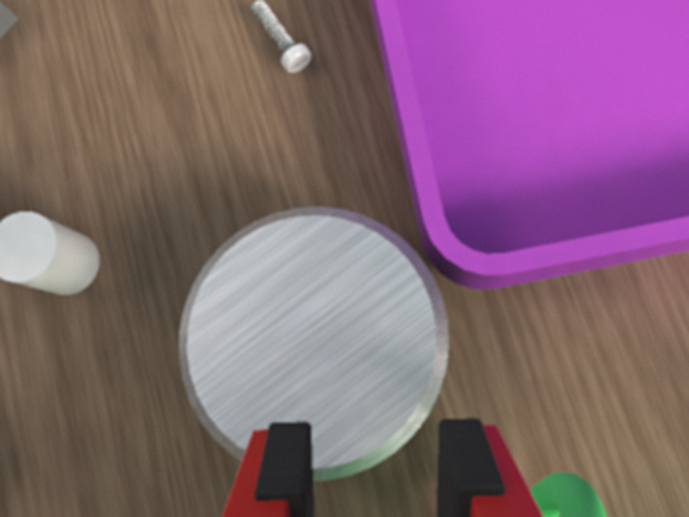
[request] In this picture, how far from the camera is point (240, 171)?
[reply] 25.2 cm
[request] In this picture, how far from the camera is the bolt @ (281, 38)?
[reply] 25.1 cm
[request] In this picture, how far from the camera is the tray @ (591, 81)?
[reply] 24.2 cm
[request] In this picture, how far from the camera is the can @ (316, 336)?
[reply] 20.1 cm
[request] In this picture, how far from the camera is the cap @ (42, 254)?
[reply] 21.9 cm
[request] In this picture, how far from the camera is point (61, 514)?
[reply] 23.4 cm
